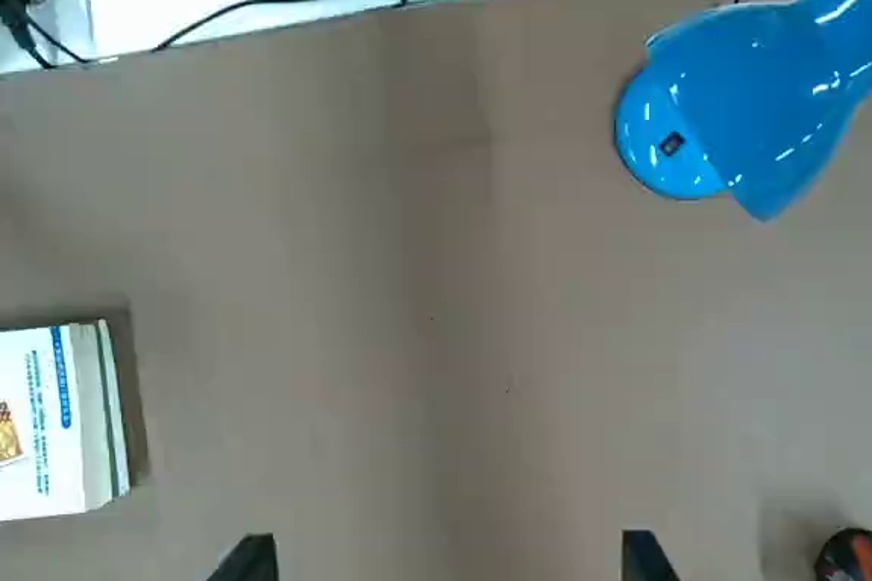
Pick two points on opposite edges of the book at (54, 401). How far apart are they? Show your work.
True span ≈ 16.6 cm
Opposite edges: (47, 327), (66, 512)
Span in the image = √((66 − 47)² + (512 − 327)²) = 186 px
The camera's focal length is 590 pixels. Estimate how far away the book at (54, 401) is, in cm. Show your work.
Distance = focal length × true span ÷ span in the image = 590 × 16.6 ÷ 186 = 52.7 cm
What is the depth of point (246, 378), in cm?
57.2
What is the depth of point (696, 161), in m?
0.555
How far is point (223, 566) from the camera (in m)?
0.123
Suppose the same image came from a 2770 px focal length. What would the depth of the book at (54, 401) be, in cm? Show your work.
Distance = focal length × true span ÷ span in the image = 2770 × 16.6 ÷ 186 = 247.2 cm
